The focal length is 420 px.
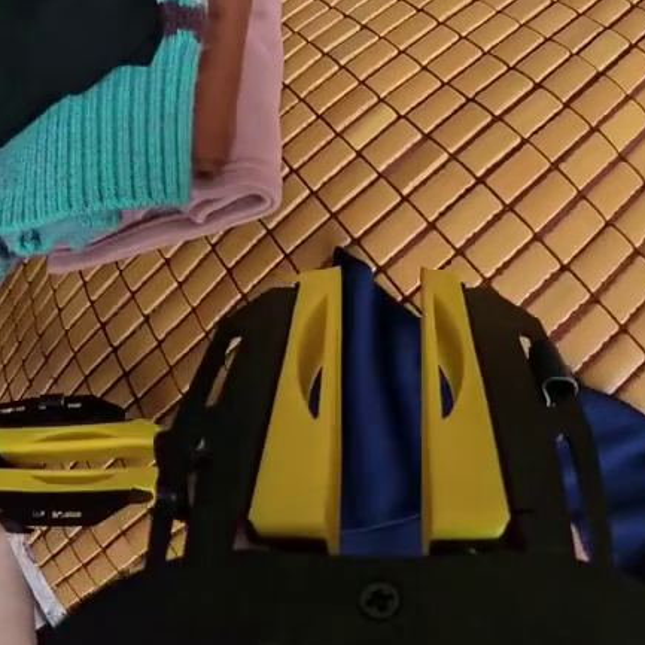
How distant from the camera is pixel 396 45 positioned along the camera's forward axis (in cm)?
25.7

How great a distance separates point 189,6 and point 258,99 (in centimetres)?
8.7

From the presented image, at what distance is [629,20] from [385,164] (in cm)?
21.9

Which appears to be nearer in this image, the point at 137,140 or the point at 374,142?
the point at 137,140

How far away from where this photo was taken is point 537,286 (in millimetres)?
208

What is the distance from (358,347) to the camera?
0.230 m

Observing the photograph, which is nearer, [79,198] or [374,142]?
[79,198]

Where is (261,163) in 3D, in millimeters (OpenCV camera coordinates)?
(-39, -96, 242)

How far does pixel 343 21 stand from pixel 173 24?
17.2 centimetres

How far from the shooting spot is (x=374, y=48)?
263mm

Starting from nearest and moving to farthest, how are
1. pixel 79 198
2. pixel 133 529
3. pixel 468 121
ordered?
pixel 79 198 < pixel 468 121 < pixel 133 529

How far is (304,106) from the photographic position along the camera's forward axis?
0.907ft

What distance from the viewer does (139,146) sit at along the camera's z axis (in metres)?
0.179

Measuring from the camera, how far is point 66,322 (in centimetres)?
33.8

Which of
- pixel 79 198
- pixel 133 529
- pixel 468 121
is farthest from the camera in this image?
pixel 133 529

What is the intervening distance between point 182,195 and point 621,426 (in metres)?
0.254

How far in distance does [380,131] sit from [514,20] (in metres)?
0.136

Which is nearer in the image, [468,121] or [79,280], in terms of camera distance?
[468,121]

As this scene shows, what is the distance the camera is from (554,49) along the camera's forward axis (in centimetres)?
21.2

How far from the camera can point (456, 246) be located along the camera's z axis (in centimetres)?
22.6

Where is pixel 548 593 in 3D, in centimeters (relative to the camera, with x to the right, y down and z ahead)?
(2.8, 3.7, 4.4)

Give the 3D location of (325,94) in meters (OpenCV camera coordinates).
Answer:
(-0.002, -0.163, 0.271)

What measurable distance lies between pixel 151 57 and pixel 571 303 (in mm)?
253
